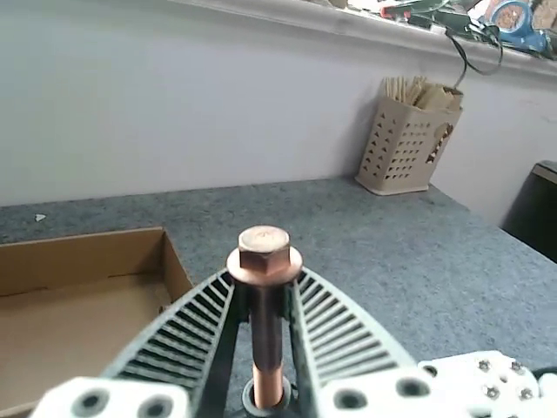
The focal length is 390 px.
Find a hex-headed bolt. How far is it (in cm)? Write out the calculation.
Pixel: (264, 246)
Edge pixels: (238, 249), (289, 249)
Size in pixels = 289 - 238 = 51 px
Physical size ≈ 1.4 cm
Distance = focal length × physical size / size in pixels = 390 × 1.4 / 51 = 10.7 cm
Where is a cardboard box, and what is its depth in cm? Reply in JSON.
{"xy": [80, 295], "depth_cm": 35.0}
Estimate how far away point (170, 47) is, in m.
0.438
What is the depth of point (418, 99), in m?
0.641
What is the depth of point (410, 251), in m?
0.543
